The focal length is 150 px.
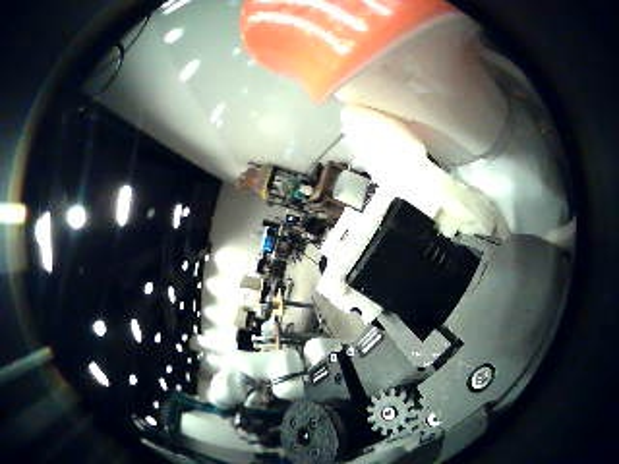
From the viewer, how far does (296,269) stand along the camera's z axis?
4.774 meters

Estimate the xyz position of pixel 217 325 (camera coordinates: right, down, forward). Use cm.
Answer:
(-439.4, 471.1, 561.6)

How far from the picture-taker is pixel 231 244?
6091mm

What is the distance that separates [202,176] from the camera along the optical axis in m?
4.415

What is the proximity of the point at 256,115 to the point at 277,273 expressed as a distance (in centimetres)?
590.1

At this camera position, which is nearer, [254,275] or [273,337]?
[273,337]

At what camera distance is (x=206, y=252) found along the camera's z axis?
18.529ft

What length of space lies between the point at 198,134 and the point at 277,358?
2.554 meters

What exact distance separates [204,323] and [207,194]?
247.67 inches

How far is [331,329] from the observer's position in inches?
76.12

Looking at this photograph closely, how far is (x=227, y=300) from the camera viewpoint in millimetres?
5820

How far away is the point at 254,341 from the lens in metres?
1.573

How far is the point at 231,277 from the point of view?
235.20 inches

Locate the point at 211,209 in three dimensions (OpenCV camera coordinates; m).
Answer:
(-4.309, -0.905, 5.855)

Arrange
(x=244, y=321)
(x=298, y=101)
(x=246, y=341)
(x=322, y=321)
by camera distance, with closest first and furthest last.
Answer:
1. (x=298, y=101)
2. (x=246, y=341)
3. (x=322, y=321)
4. (x=244, y=321)

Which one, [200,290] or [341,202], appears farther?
[200,290]

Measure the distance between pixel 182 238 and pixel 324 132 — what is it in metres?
5.445

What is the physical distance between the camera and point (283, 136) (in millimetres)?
1320

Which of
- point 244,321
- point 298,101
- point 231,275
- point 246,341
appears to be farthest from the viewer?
point 231,275

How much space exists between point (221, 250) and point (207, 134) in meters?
5.640

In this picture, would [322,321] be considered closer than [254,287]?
Yes

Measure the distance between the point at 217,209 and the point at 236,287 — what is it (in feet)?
11.980

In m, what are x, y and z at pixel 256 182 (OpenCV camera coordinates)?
(-0.828, -0.765, 2.239)
